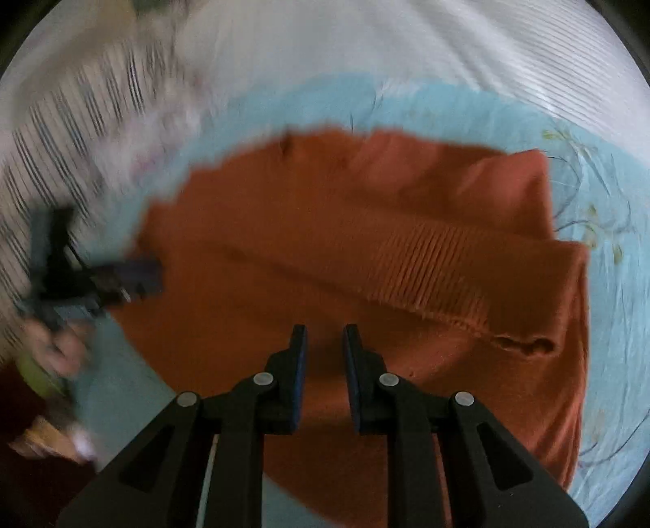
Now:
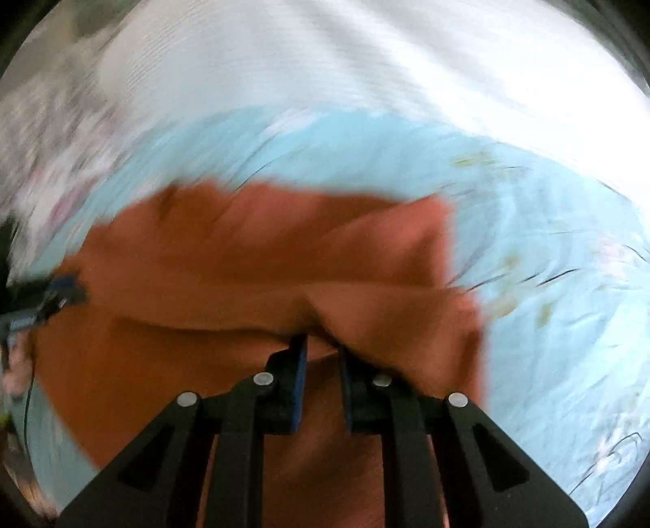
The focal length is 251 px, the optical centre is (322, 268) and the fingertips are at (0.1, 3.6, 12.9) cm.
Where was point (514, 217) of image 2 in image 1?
[592, 179]
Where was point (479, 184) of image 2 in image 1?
[563, 153]
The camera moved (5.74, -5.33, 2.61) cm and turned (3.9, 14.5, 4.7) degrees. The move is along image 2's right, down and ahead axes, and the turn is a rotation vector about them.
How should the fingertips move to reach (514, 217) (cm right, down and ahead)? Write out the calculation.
Match in image 1: (592, 179)
Lens distortion: too large to triangulate
Estimated depth ≈ 16.8 cm
Right of the camera ≈ 16.8 cm
Down from the camera ≈ -4.4 cm
Offset = (right, down, depth) - fingertips = (16.8, -4.4, 16.8) - (0.1, 3.6, 12.9) = (16.7, -8.0, 3.9) cm
Between the fingers? no
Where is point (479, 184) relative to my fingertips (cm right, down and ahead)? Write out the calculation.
Match in image 1: (563, 153)
Lens distortion: too large to triangulate
Estimated depth ≈ 19.8 cm
Right of the camera ≈ 15.1 cm
Down from the camera ≈ -8.1 cm
Offset = (right, down, depth) - fingertips = (15.1, -8.1, 19.8) - (0.1, 3.6, 12.9) = (15.0, -11.7, 6.9) cm
Between the fingers? no
